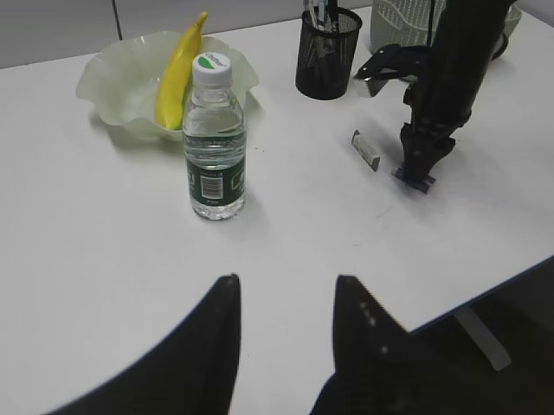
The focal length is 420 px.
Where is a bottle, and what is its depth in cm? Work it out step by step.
Position in the image: (215, 143)
Edges: (183, 136), (246, 136)
Span in pixels = 246 - 183 = 63 px
Real span ≈ 5.6 cm
Distance from the camera = focal length * real span / span in pixels = 420 * 5.6 / 63 = 37.3 cm
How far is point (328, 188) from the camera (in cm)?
49.4
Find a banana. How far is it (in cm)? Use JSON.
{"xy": [177, 69], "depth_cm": 55.3}
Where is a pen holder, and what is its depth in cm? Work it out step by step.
Position in the image: (327, 54)
Edges: (322, 100), (331, 23)
Span in pixels = sqrt((331 - 322)^2 + (100 - 23)^2) = 78 px
Real span ≈ 10.4 cm
Distance from the camera = focal length * real span / span in pixels = 420 * 10.4 / 78 = 56.0 cm
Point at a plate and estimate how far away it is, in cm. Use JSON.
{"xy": [113, 87], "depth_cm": 55.4}
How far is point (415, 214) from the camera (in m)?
0.48
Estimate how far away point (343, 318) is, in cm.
10.3
